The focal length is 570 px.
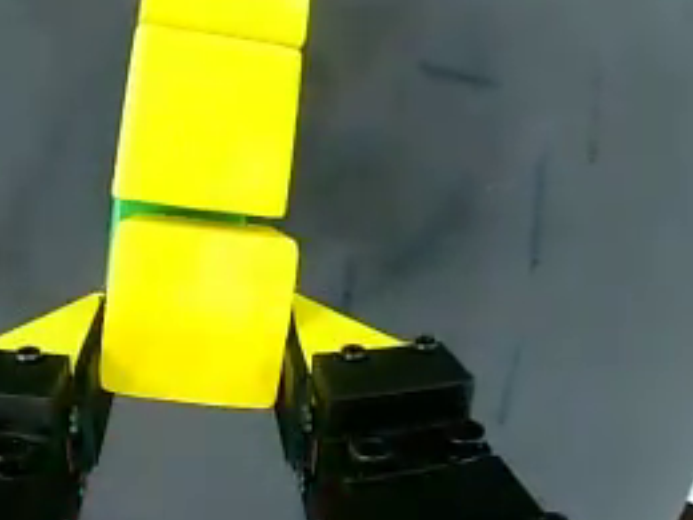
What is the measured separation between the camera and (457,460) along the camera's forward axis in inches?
3.07

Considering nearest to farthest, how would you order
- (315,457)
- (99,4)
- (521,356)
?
1. (315,457)
2. (99,4)
3. (521,356)

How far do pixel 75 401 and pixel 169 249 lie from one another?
29 millimetres

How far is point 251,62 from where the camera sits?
90 mm

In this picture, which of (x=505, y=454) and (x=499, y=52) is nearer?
(x=499, y=52)

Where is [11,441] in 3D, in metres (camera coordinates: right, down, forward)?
(-0.043, 0.029, 0.066)

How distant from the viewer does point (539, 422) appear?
0.244 meters

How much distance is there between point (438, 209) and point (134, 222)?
0.141 m

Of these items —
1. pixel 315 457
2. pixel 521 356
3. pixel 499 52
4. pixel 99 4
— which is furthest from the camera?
pixel 521 356

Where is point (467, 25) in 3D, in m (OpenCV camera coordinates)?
(0.050, -0.086, 0.201)

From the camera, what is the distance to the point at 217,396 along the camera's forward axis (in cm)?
9.2

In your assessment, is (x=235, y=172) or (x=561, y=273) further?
(x=561, y=273)

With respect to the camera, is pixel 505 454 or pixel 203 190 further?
pixel 505 454

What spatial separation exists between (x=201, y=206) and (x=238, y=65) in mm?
25

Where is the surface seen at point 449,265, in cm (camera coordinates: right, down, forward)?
(3.9, 0.3, 21.2)

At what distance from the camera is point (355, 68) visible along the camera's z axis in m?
0.187

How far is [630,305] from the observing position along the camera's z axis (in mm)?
254

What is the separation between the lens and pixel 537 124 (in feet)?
0.715

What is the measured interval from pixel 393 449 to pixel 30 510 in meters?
0.048

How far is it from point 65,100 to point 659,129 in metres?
0.264

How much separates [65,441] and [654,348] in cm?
28.2

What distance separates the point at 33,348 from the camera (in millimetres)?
78

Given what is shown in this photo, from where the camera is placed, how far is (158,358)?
0.088m
